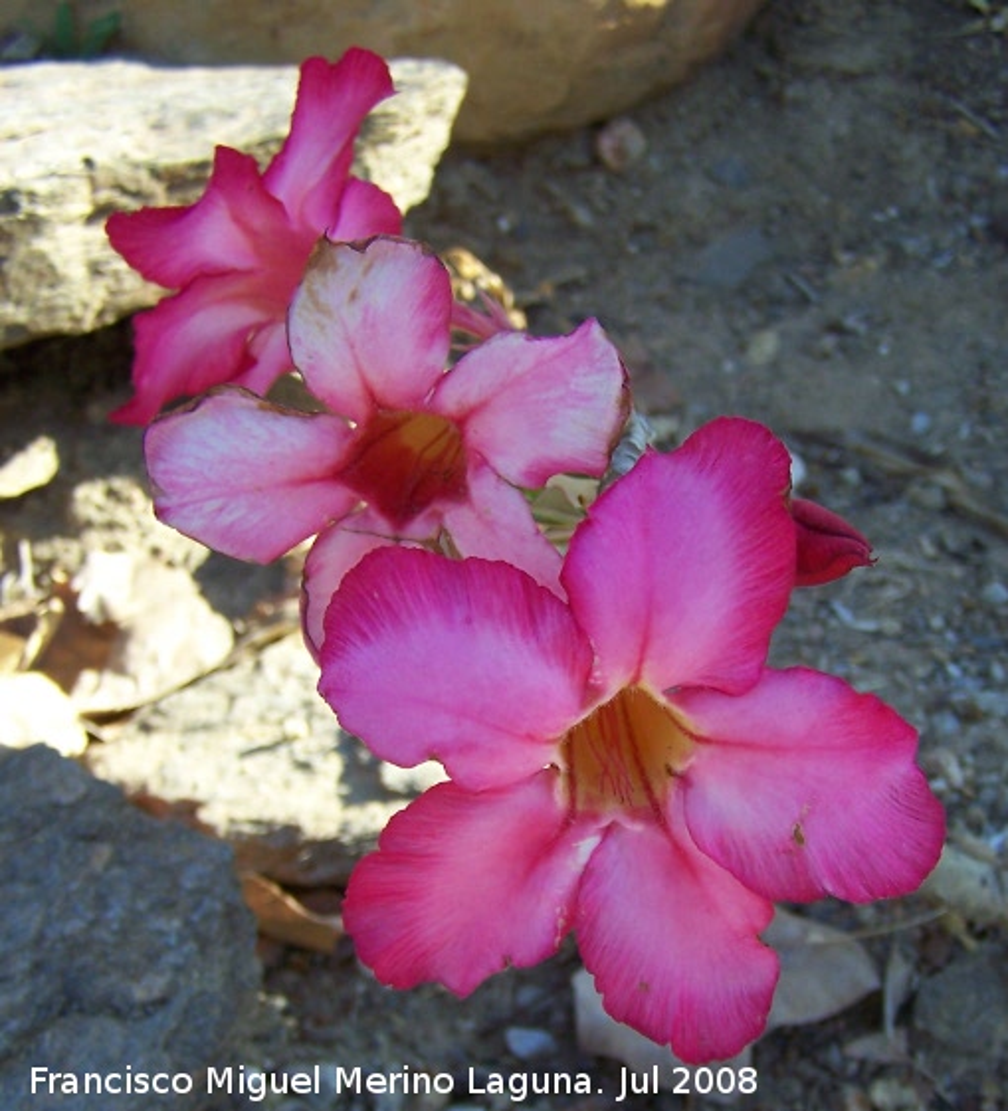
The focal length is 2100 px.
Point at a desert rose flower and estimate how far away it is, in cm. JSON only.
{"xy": [622, 751], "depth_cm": 22.4}
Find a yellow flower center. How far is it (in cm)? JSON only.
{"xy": [624, 755], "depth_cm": 22.3}
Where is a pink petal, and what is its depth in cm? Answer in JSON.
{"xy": [688, 561], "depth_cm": 20.5}
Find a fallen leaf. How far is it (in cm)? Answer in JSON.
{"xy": [133, 634], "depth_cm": 33.6}
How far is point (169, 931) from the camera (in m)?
0.265
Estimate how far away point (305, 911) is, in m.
0.304
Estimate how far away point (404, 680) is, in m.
0.205
